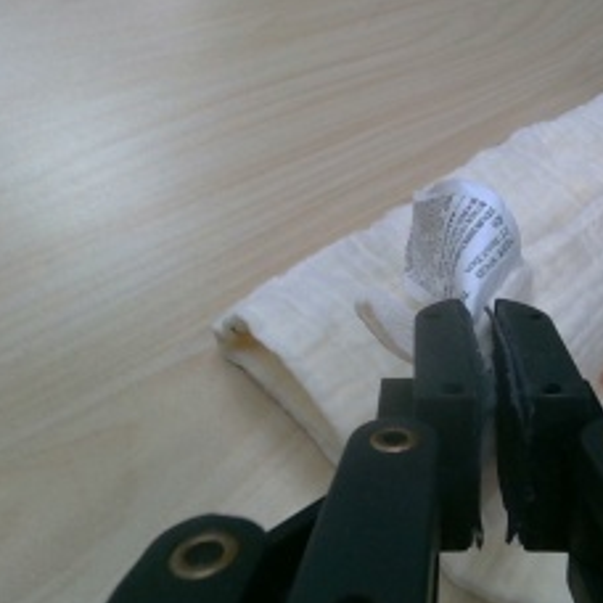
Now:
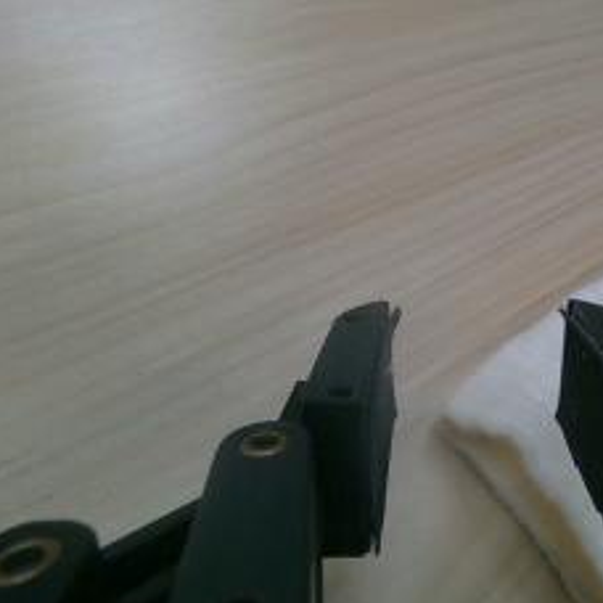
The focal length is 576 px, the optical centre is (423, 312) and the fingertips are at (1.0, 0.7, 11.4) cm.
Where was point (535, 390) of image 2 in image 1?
[300, 307]
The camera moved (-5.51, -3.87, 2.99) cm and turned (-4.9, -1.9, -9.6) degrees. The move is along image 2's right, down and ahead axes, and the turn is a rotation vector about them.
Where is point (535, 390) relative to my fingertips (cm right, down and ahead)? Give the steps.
Same point in image 1: (300, 307)
Lens distortion: small
With the camera's turn undone = (300, 307) rotated by (4.9, 1.9, 9.6) degrees = (326, 239)
Shift in x = 326 - 535 = -209 px
Pixels from centre = 326 - 423 = -97 px
Depth = (focal length × move right - pixels from centre × move ahead) / shift = (576 × (-5.51) - (-97) × 2.99) / (-209) = (-3173.76 - (-290.03)) / (-209) = -2883.73 / (-209) = 13.8 cm
Right of the camera = (x - centre x) × depth / focal length = (535 - 423) × 13.8 / 576 = 2.7 cm
Down from the camera = (y - centre y) × depth / focal length = (390 - 312) × 13.8 / 576 = 1.9 cm
From the fingertips = (right, down, depth) - fingertips = (2.7, 1.9, 13.8) - (1.0, 0.7, 11.4) = (1.7, 1.2, 2.4) cm
Between the fingers? no
